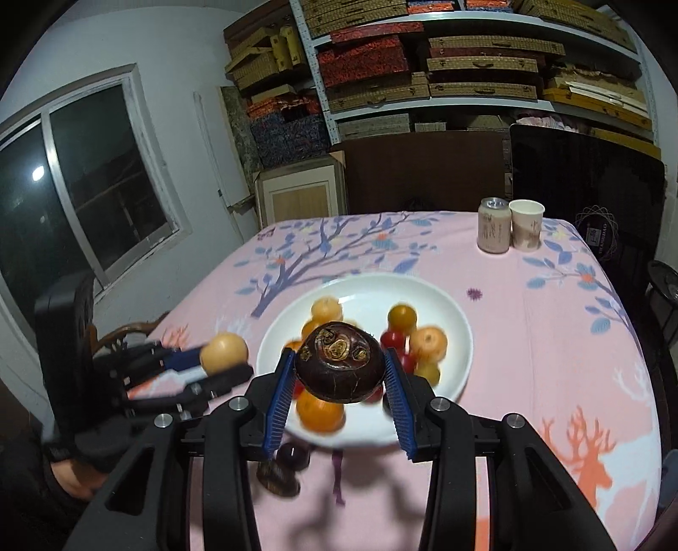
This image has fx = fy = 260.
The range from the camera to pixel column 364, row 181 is 1323 mm.
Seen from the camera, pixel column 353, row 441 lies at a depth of 205 mm.
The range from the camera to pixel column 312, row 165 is 1369 mm.
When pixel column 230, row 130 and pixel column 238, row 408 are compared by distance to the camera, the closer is pixel column 238, row 408.
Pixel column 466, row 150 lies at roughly 1012 mm from the camera.
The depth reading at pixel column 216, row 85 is 1154 mm.
